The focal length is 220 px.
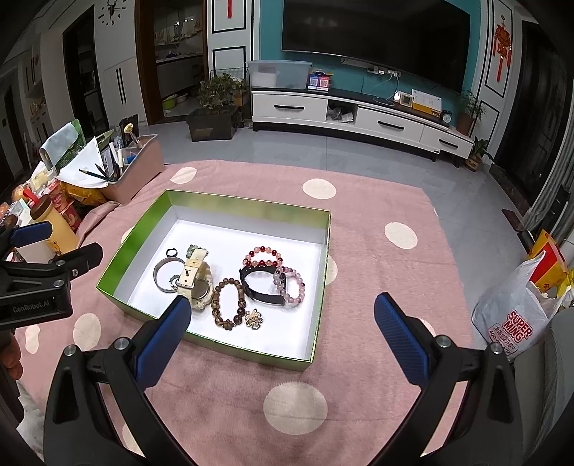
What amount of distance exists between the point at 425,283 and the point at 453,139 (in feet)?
6.233

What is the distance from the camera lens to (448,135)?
4.520 ft

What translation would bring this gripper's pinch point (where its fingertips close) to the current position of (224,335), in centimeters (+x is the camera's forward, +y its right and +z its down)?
(12.1, -7.6, 9.2)

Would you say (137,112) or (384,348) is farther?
(137,112)

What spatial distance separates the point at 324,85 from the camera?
1.440 meters

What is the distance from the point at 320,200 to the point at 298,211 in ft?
0.457

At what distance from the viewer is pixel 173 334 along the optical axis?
0.084 m

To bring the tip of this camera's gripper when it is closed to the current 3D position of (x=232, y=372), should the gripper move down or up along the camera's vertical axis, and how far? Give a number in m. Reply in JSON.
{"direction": "down", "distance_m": 0.129}

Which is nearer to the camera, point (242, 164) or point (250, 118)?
point (242, 164)

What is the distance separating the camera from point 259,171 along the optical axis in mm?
499

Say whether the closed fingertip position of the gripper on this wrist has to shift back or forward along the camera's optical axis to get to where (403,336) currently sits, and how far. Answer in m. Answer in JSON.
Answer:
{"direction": "back", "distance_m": 0.055}

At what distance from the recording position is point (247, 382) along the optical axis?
21.2 cm

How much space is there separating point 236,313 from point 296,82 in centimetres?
171.1

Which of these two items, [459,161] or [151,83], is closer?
[459,161]

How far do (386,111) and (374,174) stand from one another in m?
0.593

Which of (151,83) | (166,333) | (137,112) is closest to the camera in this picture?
(166,333)

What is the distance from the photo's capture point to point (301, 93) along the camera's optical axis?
142.8 cm

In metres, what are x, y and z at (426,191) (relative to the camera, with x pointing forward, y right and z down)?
(1.291, 0.994, -0.290)

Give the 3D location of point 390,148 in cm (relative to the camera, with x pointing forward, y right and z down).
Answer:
(167.2, 92.9, -74.4)

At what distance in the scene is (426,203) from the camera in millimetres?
450

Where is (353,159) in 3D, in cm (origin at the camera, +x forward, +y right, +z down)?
(148.8, 50.6, -53.4)

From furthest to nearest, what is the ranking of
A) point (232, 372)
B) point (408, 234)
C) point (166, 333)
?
1. point (408, 234)
2. point (232, 372)
3. point (166, 333)

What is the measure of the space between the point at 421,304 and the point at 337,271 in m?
0.148

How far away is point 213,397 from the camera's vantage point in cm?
19.4

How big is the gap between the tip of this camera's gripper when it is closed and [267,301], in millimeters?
156

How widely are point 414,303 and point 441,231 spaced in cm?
20.8

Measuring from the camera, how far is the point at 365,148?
63.89 inches
